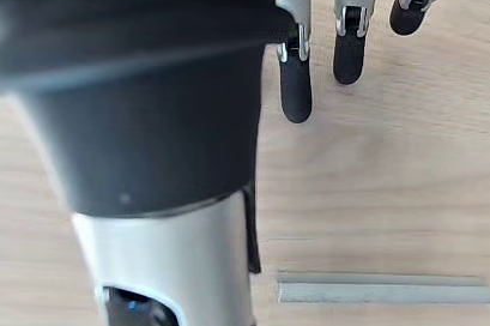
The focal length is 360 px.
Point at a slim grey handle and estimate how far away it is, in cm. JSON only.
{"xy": [388, 291], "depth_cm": 20.0}
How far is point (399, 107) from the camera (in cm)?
20.6
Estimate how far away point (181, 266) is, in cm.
6.1
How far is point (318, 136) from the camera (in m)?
0.194
